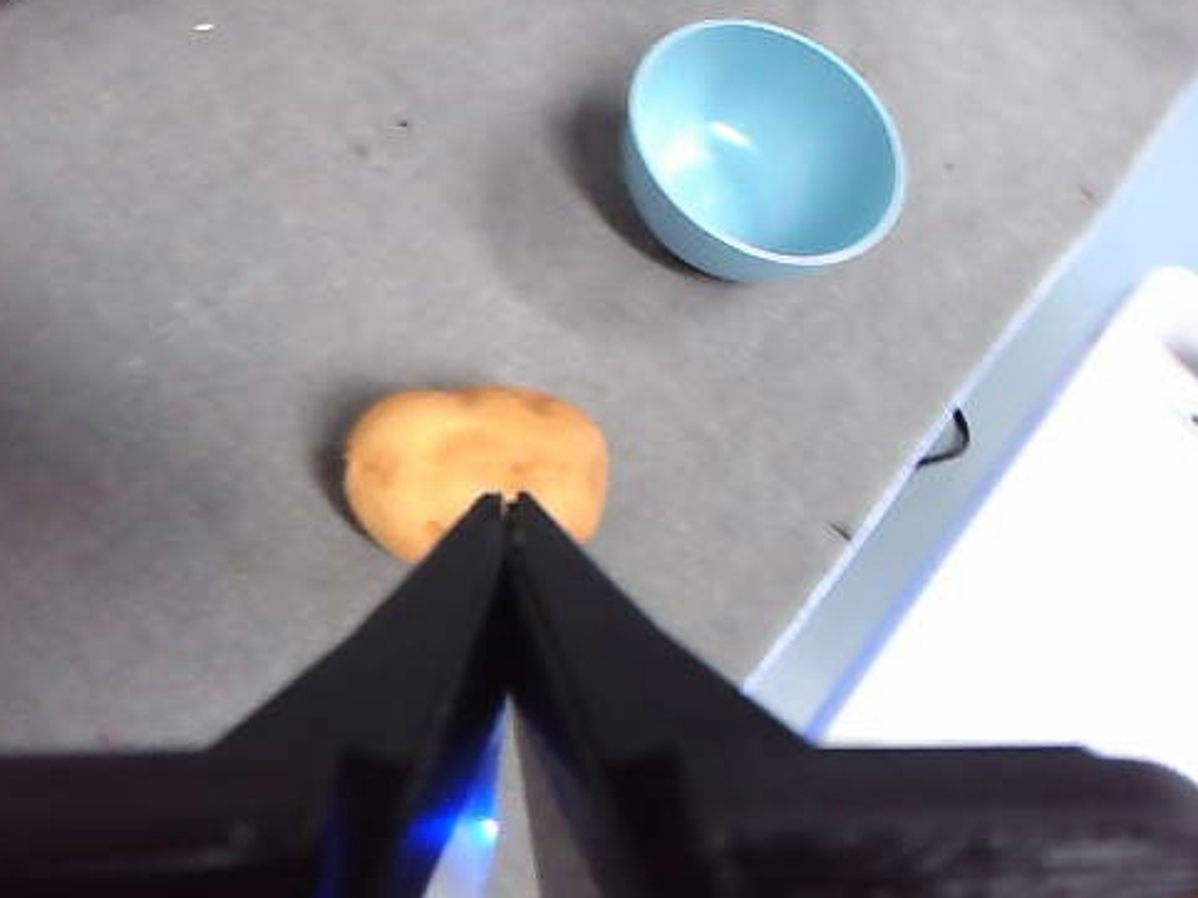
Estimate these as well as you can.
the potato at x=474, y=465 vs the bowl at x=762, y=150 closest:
The potato
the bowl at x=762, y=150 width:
12.0 centimeters
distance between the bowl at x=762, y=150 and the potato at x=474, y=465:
23.1 centimeters
